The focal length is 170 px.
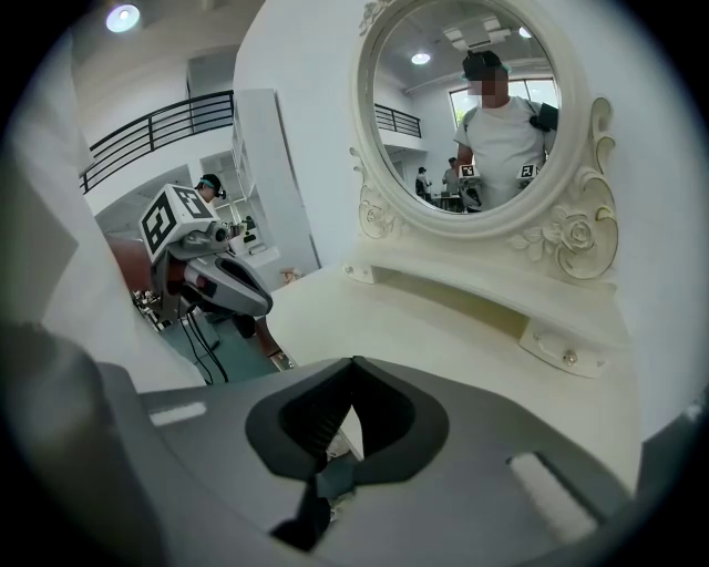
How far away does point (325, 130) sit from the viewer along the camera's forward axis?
568mm

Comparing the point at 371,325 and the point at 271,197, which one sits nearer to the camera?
the point at 371,325

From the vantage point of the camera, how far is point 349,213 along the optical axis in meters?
0.714

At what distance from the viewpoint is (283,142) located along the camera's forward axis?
0.863 m

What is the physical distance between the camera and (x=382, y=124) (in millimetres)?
392

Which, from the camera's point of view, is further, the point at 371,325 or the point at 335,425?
the point at 371,325

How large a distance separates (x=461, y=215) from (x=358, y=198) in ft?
1.145

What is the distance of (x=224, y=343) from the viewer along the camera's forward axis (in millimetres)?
1530

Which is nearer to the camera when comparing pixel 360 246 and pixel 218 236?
pixel 218 236

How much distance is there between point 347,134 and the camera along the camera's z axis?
483 mm

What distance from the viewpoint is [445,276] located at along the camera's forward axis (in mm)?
317

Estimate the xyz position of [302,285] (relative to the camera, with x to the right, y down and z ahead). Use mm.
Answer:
(-201, 21, 632)

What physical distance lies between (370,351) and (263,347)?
0.843m

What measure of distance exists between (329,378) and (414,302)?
365 millimetres

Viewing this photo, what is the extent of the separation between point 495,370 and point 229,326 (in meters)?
2.451

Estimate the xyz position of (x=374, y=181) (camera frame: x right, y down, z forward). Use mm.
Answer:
(59, -292, 453)

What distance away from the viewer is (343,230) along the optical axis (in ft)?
2.665
